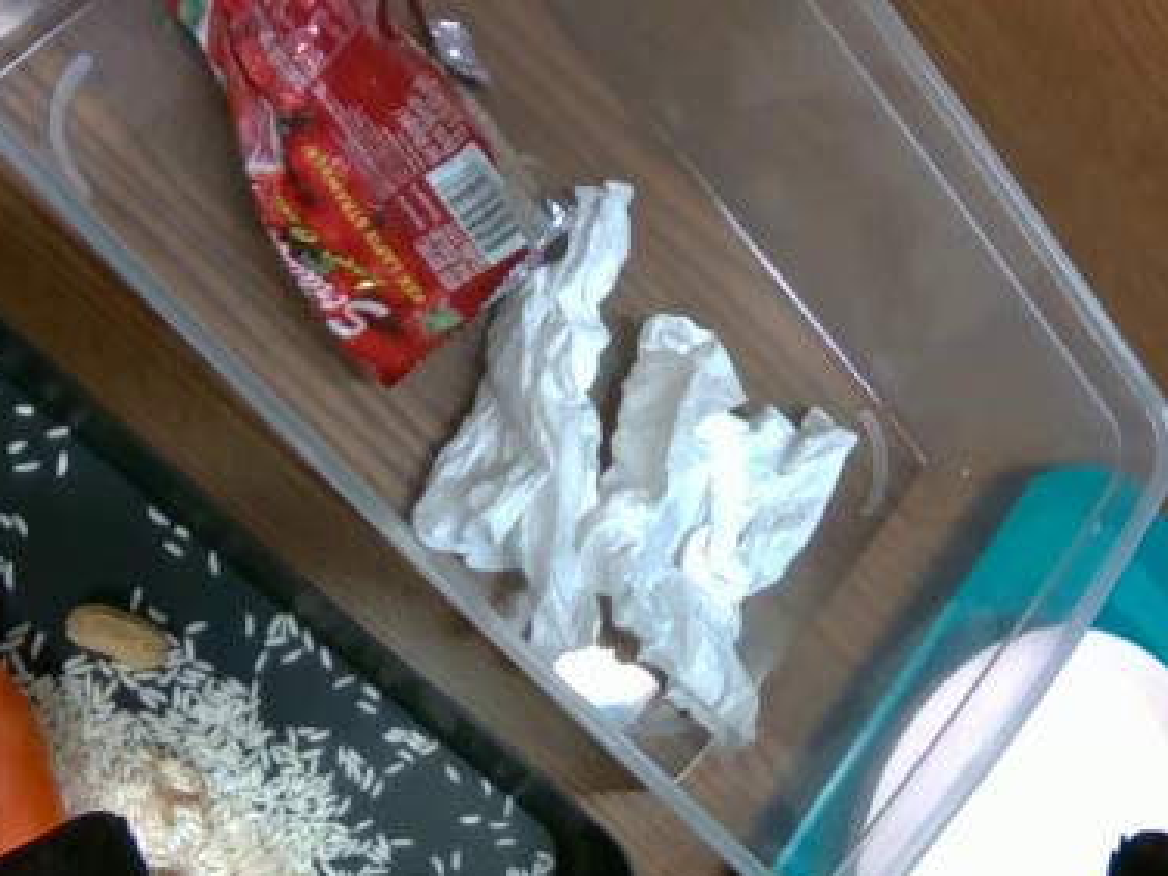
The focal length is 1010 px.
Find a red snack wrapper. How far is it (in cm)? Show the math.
Location: (380, 187)
Endpoints: (253, 183), (453, 83)
Size in pixels = sqrt((453 - 253)^2 + (183 - 83)^2) = 224 px
Physical size ≈ 6.2 cm
Depth = focal length * physical size / size in pixels = 1010 * 6.2 / 224 = 28.0 cm
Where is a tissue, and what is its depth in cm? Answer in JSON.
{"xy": [511, 492], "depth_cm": 29.7}
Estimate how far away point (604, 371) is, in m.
0.331
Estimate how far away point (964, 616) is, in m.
0.377
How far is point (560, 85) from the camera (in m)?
0.329
